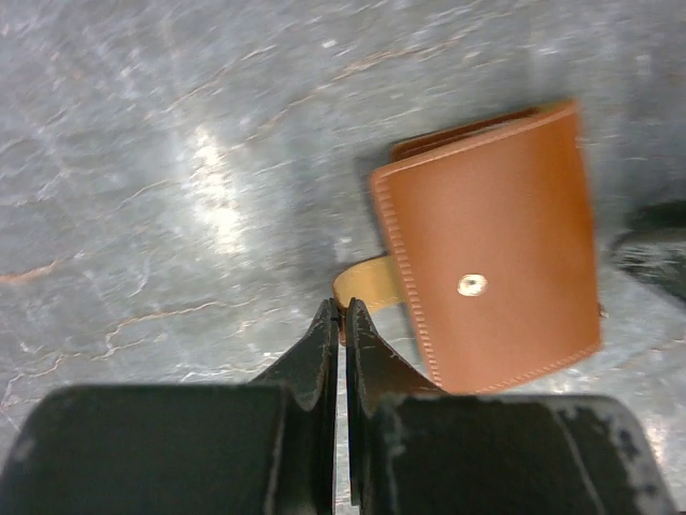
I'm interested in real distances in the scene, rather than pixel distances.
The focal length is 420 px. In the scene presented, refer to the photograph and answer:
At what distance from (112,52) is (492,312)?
16.4cm

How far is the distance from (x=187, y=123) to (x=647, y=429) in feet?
0.857

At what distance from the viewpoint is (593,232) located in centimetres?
16.4

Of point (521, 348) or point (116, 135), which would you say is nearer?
point (116, 135)

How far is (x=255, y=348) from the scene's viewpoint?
0.179 metres

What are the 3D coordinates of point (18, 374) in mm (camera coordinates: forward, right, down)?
(173, -138, 48)

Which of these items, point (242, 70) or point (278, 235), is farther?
point (278, 235)

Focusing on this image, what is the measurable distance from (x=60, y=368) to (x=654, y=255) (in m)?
0.236

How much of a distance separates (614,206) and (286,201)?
0.440ft

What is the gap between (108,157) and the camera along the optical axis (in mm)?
148

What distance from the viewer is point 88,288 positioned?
16.4 cm

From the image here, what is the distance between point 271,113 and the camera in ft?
0.487

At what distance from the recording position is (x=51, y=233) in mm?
155

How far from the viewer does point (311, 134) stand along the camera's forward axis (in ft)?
0.499

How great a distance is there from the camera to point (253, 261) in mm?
166

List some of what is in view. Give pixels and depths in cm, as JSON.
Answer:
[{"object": "holder", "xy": [498, 247], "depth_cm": 15.7}, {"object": "table", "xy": [161, 161], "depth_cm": 15.0}]

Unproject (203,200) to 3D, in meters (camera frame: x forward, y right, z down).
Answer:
(0.156, -0.055, -0.022)
